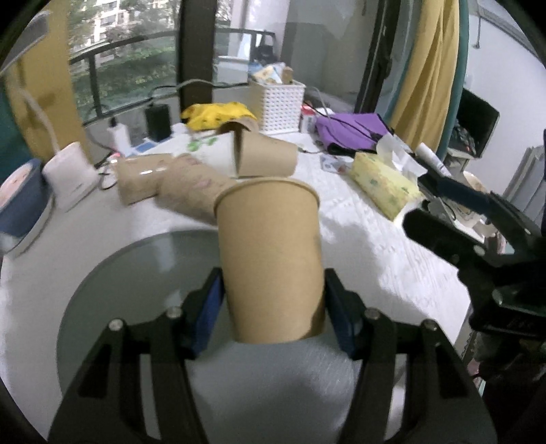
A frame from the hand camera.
- point (382,162) / point (444,224) distance (centimeters): 26
- front-most of point (218,381), point (252,212): point (252,212)
- point (338,218) distance from viewpoint (centimeters): 28
